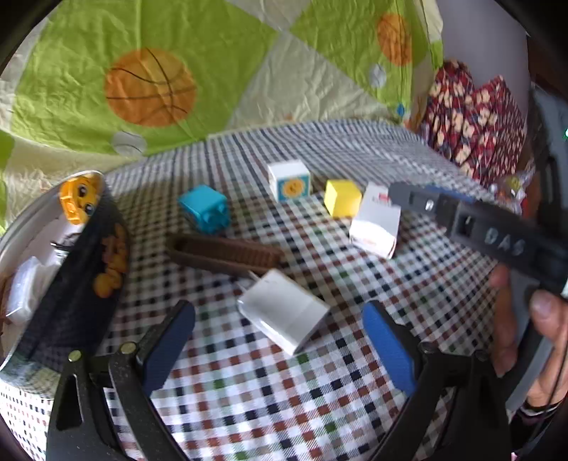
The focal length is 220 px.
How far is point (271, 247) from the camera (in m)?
0.164
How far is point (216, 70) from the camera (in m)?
0.268
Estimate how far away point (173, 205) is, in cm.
23.0
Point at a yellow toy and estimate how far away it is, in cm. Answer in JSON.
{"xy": [342, 200], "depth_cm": 20.0}
